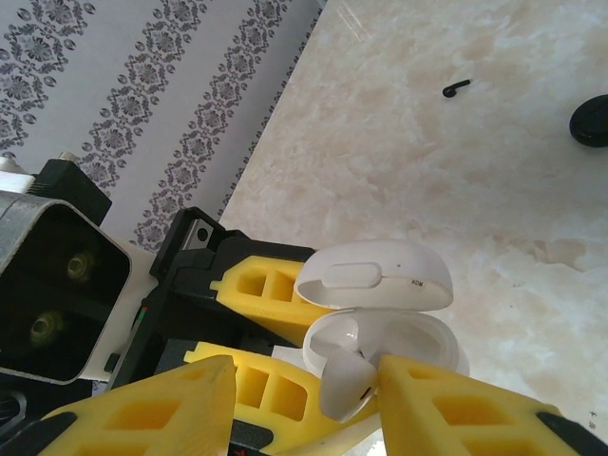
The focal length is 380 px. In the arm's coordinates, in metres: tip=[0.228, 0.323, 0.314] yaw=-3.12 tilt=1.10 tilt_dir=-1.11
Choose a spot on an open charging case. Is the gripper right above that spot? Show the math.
Open charging case: pixel (417, 343)
Going straight down, the gripper lands at: (325, 376)
Error right in the image ≈ 0.021 m
Error up in the image ≈ 0.009 m
Image right, in the arm's axes = (cos(yaw), sin(yaw)) = (cos(-3.12), sin(-3.12)) = (-1.000, -0.022)
Image up, in the arm's axes = (-sin(yaw), cos(yaw)) = (0.022, -1.000)
Move = error right * image right + error up * image up = 0.021 * (-1.000, -0.022) + 0.009 * (0.022, -1.000) = (-0.021, -0.009) m
New position = tip + move = (0.228, 0.323) + (-0.021, -0.009) = (0.207, 0.314) m
Distance to move = sqrt((-0.021)^2 + (-0.009)^2) = 0.023 m
Lined up (within 0.02 m)? 0.023 >= 0.02, so no
